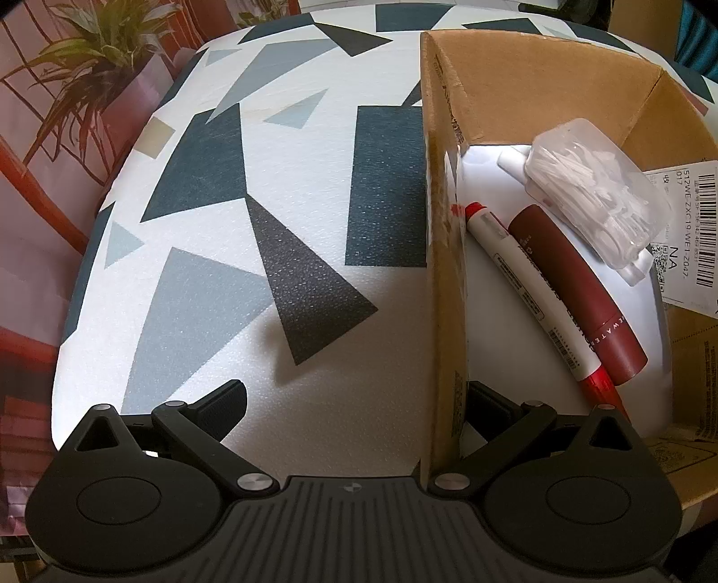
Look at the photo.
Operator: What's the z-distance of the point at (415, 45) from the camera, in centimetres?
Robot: The camera is 27.0 centimetres from the point at (415, 45).
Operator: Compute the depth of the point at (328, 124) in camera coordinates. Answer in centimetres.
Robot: Its depth is about 24.2 centimetres.
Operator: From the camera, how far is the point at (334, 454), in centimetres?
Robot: Maybe 16.3 centimetres.
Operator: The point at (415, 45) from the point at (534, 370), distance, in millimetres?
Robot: Best guess: 327 millimetres.
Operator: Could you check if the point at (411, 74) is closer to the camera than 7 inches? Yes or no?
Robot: No.
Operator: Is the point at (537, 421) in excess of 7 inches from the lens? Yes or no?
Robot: No.
